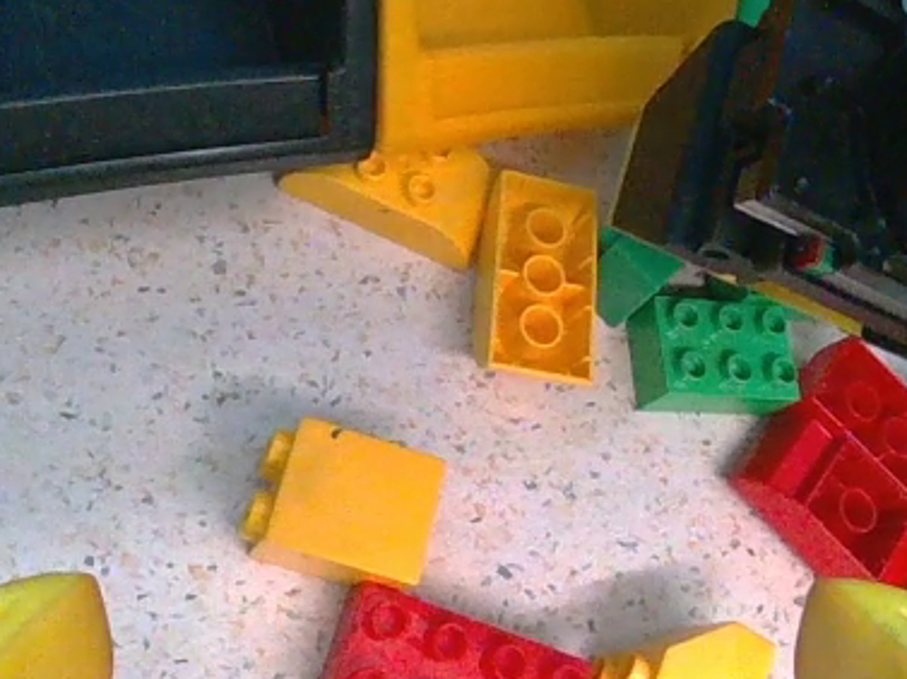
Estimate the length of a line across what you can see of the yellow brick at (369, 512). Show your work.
Actual span ≈ 4.0 cm
Endpoints: (275, 486), (432, 531)
Apparent span = √((432 − 275)² + (531 − 486)²) = 163 px
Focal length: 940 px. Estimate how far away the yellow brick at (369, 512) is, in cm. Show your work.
Distance = focal length × actual span / apparent span = 940 × 4.0 / 163 = 23.1 cm
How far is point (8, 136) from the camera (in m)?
0.225
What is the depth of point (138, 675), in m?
0.224
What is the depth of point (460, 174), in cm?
28.7
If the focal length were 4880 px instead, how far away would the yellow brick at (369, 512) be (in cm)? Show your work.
Distance = focal length × actual span / apparent span = 4880 × 4.0 / 163 = 119.8 cm
